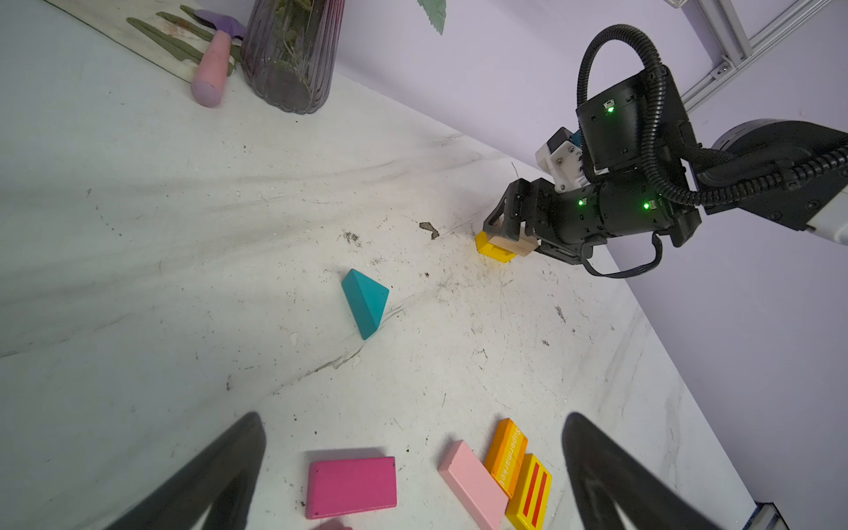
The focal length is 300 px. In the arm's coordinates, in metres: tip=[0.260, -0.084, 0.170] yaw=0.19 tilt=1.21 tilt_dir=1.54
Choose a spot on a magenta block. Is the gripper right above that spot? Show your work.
Magenta block: at (351, 486)
Going straight down, the gripper lands at: (293, 480)
Error right in the image ≈ 0.036 m
Error up in the image ≈ -0.003 m
Image right, in the arm's axes = (cos(yaw), sin(yaw)) = (cos(0.19), sin(0.19)) = (0.982, 0.189)
Image up, in the arm's axes = (-sin(yaw), cos(yaw)) = (-0.189, 0.982)
Move = error right × image right + error up × image up = 0.036 × (0.982, 0.189) + (-0.003) × (-0.189, 0.982) = (0.036, 0.004) m
Goal = tip + move = (0.260, -0.084) + (0.036, 0.004) = (0.296, -0.080) m
Length of the move = √(0.036² + 0.004²) = 0.036 m
Lined up (within 0.02 m)? 0.036 ≥ 0.02, so no
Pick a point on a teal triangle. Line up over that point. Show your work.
Teal triangle: at (366, 295)
Going straight down, the gripper lands at: (293, 480)
Error right in the image ≈ 0.025 m
Error up in the image ≈ 0.126 m
Image right, in the arm's axes = (cos(yaw), sin(yaw)) = (cos(0.19), sin(0.19)) = (0.982, 0.189)
Image up, in the arm's axes = (-sin(yaw), cos(yaw)) = (-0.189, 0.982)
Move = error right × image right + error up × image up = 0.025 × (0.982, 0.189) + 0.126 × (-0.189, 0.982) = (0.001, 0.128) m
Goal = tip + move = (0.260, -0.084) + (0.001, 0.128) = (0.261, 0.044) m
Length of the move = √(0.001² + 0.128²) = 0.128 m
Lined up already (within 0.02 m)? 0.128 ≥ 0.02, so no
